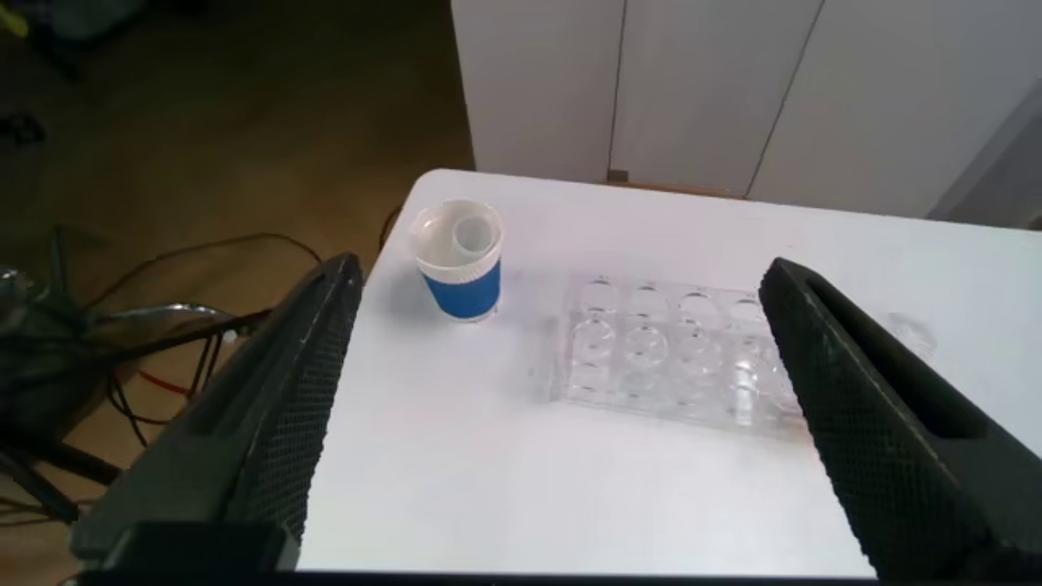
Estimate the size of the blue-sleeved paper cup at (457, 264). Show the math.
True span ≈ 10.2 cm
Endpoints: (457, 201), (457, 318)
Span in the image = 318 - 201 = 117 px
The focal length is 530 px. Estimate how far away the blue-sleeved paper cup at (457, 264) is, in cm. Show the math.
Depth = focal length * true span / span in the image = 530 * 10.2 / 117 = 46.2 cm
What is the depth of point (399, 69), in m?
2.111
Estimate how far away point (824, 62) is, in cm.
110.4
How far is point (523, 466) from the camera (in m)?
0.403
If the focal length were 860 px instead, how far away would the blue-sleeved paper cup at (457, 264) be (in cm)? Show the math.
Depth = focal length * true span / span in the image = 860 * 10.2 / 117 = 75.0 cm
